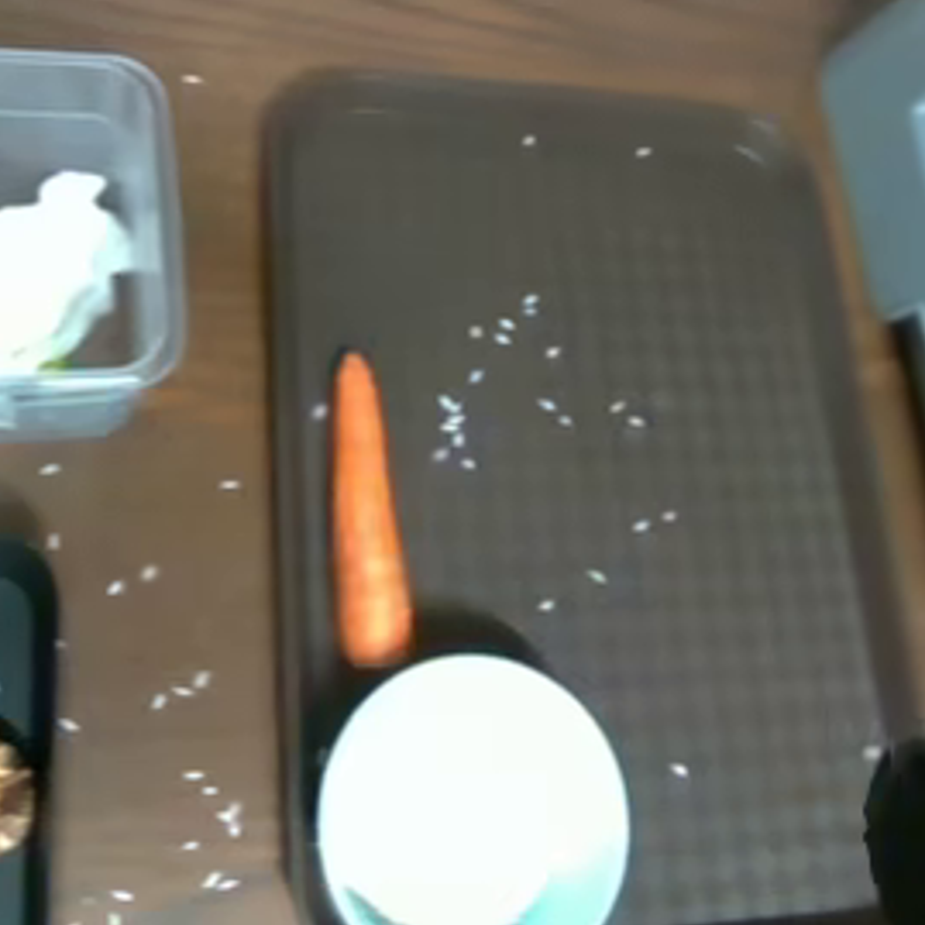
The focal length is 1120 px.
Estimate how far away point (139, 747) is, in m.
0.441
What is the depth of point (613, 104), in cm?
59.2
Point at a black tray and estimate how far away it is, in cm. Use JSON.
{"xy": [472, 197], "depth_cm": 55.3}
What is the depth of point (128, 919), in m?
0.422
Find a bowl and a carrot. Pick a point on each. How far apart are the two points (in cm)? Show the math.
Bowl: at (472, 802), depth ≈ 44.7 cm
Carrot: at (366, 527), depth ≈ 46.5 cm
Offset across the image ≈ 11.6 cm
Depth offset = 46.5 - 44.7 = 1.8 cm
Total distance = sqrt(offset across the image^2 + depth offset^2) = sqrt(11.6^2 + 1.8^2) = 11.7 cm
